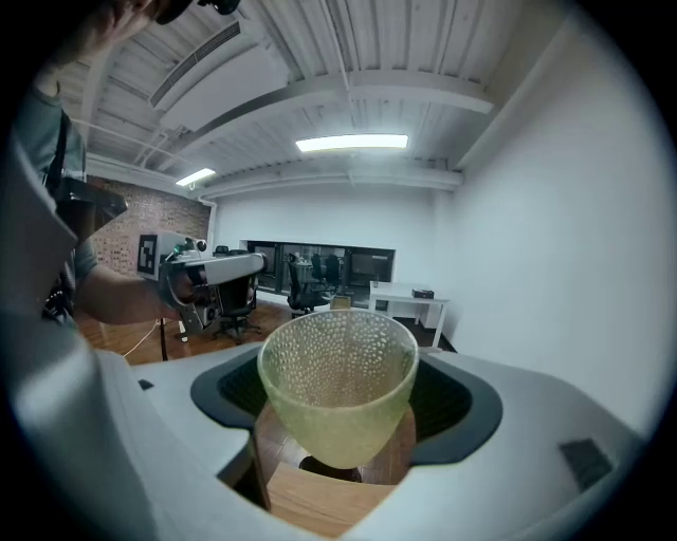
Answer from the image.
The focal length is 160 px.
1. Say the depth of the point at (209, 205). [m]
3.405 meters
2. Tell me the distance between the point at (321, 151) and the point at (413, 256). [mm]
2389 millimeters
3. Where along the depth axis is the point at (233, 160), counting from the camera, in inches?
99.9 inches
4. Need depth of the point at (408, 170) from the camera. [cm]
188.7 centimeters
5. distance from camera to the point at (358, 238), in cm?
285.1 centimeters
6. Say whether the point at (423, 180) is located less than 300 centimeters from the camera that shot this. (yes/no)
yes
